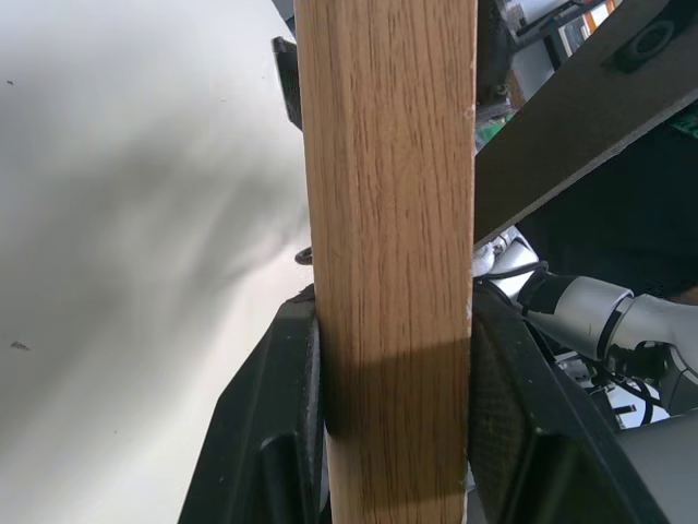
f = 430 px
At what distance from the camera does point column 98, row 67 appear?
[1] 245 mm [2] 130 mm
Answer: 1
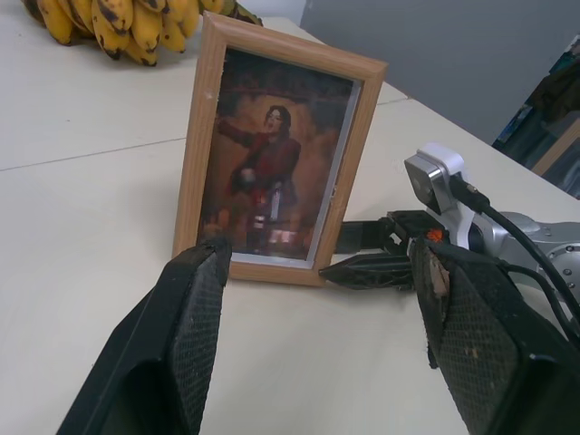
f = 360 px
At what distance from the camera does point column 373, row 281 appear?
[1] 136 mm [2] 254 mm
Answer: 2
